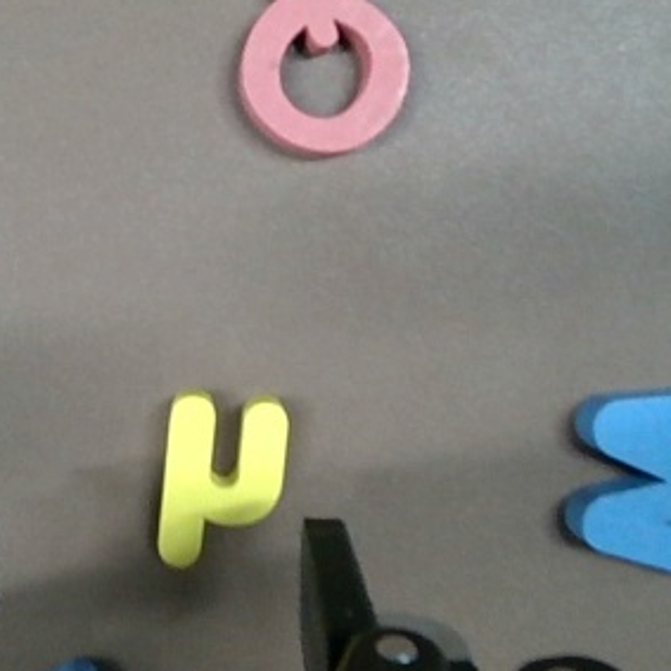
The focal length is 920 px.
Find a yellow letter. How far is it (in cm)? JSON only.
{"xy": [212, 482], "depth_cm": 18.0}
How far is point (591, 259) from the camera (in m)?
0.189
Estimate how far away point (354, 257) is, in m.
0.188
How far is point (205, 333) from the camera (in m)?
0.187
